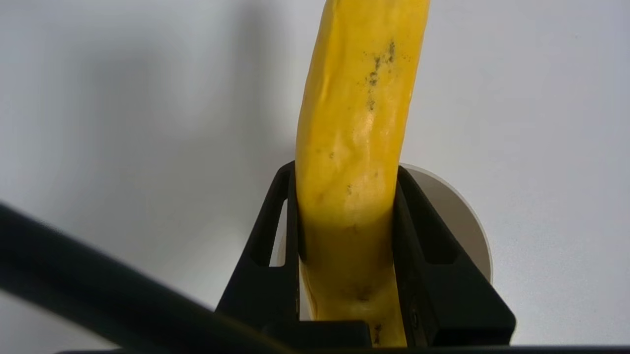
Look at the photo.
What depth would a depth sensor at the camera report for the banana at pixel (352, 162)? [centimeters]
9 centimetres
Camera-to-spot at pixel (359, 235) range? [centimeters]
10 centimetres
Less than 50 centimetres from the camera: is that where the spot at pixel (608, 328) is?
yes
closest to cam between the spot at pixel (335, 46) and the spot at pixel (197, 74)?
the spot at pixel (335, 46)
Depth reading at the spot at pixel (111, 31)? [centimeters]
24 centimetres
For this image, determine the depth of the spot at pixel (244, 147). [centimeters]
23 centimetres
camera to the spot at pixel (495, 271) distance pls
[centimeters]
22 centimetres
